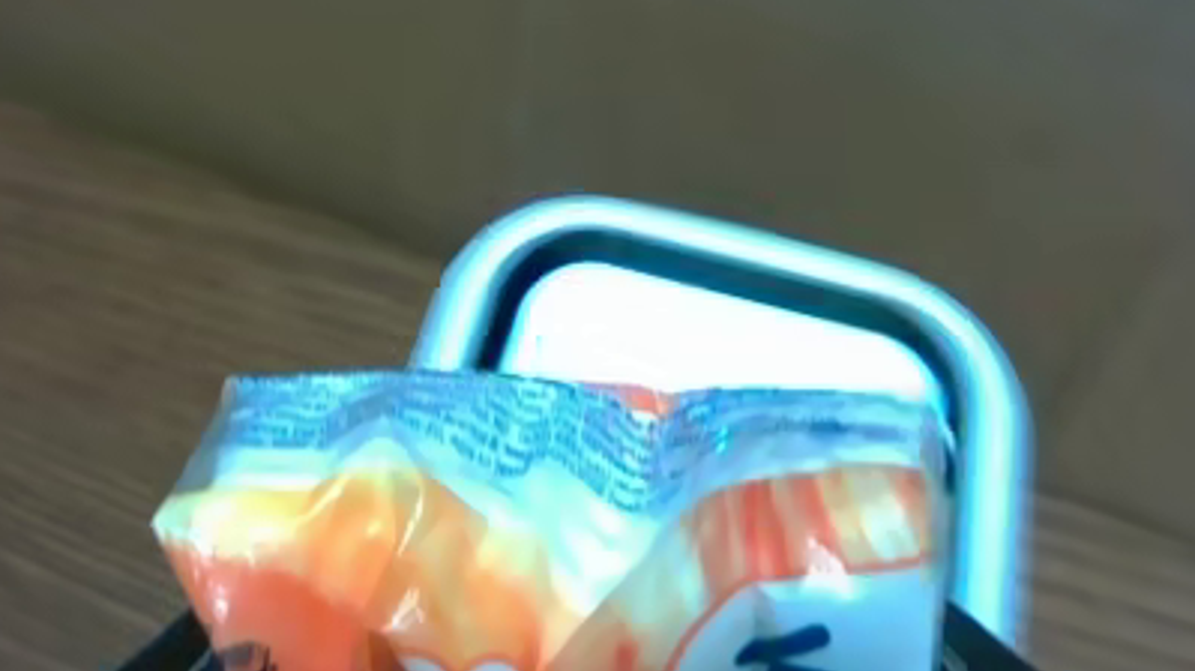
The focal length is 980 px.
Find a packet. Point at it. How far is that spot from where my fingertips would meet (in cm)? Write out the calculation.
Where the fingertips would meet: at (573, 604), depth ≈ 9.5 cm
Packet: at (546, 582), depth ≈ 6.8 cm
Ahead = object depth - fingertip depth = 6.8 - 9.5 = -2.7 cm
Right of the fingertips ≈ -0.2 cm
Down from the fingertips ≈ -1.1 cm
Straight-line distance = sqrt(ahead^2 + right^2 + down^2) = sqrt((-2.7)^2 + (-0.2)^2 + (-1.1)^2) = 2.9 cm
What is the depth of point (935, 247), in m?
0.223
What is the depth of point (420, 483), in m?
0.071
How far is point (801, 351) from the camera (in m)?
0.143
